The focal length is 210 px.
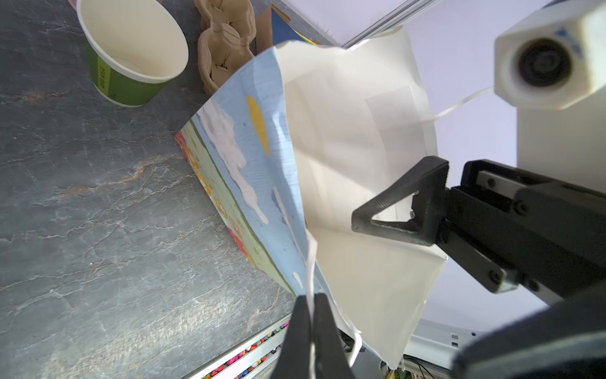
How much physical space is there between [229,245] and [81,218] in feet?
0.61

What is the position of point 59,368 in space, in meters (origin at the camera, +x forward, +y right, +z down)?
(0.219, -0.255, 0.174)

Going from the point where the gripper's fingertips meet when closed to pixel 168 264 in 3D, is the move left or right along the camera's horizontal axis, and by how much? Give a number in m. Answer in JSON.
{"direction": "left", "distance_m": 0.194}

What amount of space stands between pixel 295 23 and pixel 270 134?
0.63 meters

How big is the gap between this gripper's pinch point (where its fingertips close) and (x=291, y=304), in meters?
0.40

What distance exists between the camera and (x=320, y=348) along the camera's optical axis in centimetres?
6.5

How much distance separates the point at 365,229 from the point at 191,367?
332mm

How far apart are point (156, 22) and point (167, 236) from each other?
24.9 centimetres

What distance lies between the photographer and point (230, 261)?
36.5 centimetres

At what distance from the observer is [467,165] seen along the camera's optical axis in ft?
0.51

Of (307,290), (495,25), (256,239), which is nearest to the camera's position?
(307,290)

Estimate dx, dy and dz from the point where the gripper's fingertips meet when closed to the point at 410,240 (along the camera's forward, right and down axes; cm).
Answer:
(7.4, 8.3, -1.1)

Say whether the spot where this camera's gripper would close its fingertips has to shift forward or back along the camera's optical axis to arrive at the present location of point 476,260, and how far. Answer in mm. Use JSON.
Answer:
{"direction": "forward", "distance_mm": 46}

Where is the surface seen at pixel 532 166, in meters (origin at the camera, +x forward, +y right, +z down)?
(0.124, 0.132, -0.011)

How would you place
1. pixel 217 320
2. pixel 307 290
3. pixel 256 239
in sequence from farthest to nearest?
pixel 217 320 → pixel 256 239 → pixel 307 290

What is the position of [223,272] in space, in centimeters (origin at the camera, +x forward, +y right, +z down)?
(35.4, -13.9, 13.2)

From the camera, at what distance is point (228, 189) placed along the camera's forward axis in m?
0.20

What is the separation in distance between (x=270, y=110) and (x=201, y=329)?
0.35 metres

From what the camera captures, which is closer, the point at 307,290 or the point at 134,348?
the point at 307,290

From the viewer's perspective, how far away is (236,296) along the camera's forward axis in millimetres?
366

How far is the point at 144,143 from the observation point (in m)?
0.30

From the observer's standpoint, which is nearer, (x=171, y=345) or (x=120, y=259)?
(x=120, y=259)

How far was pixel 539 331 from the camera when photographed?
2.54 inches

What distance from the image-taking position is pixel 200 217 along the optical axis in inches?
13.37

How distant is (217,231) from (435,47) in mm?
753

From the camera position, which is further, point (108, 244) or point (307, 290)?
point (108, 244)

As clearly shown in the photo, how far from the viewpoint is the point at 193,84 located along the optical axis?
0.35 meters
